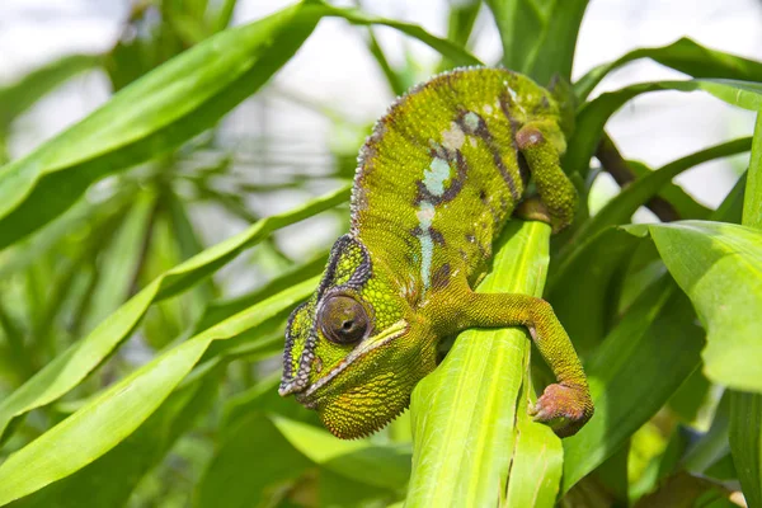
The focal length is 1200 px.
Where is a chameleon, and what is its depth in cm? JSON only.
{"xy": [434, 250], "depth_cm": 34.8}
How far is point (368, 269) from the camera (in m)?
0.327
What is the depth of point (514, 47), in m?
0.398
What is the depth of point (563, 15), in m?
0.376
